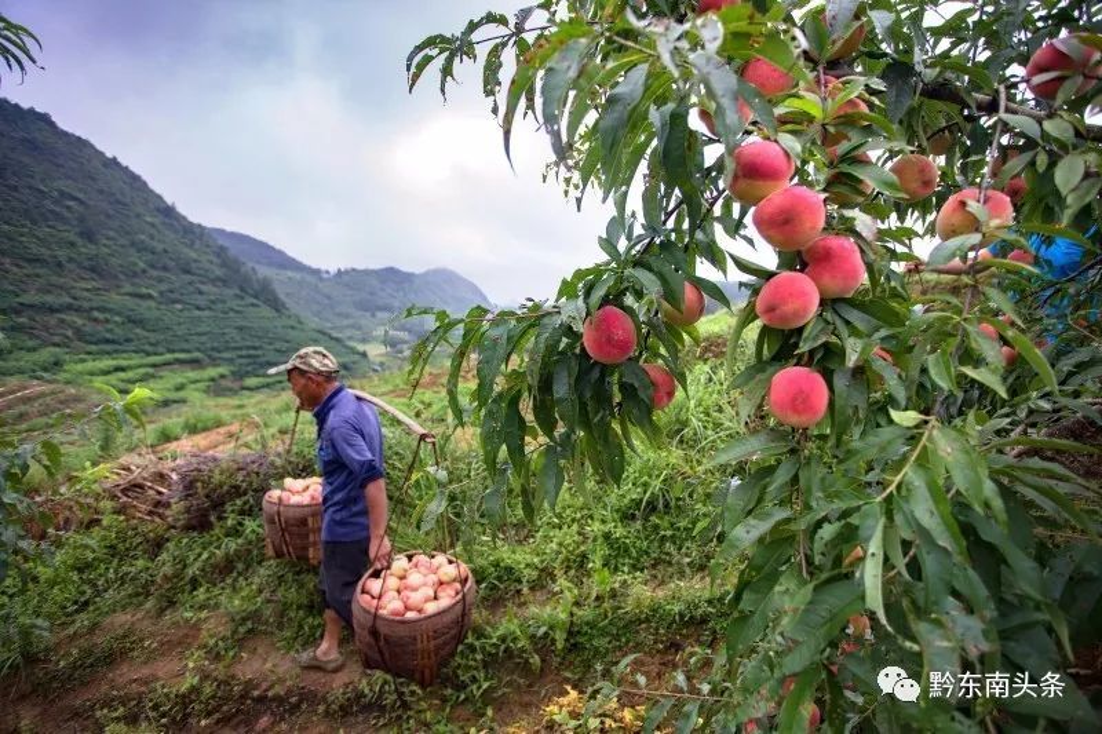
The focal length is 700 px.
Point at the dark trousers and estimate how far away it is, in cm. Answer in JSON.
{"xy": [342, 574], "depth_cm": 339.3}
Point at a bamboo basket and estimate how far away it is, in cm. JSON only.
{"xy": [413, 634], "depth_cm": 291.1}
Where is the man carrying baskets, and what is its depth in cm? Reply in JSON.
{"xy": [342, 493], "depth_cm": 328.5}
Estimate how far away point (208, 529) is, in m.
4.72
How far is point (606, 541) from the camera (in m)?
3.80
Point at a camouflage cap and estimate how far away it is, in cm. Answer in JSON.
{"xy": [309, 362], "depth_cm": 328.9}
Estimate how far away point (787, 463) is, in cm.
133.4
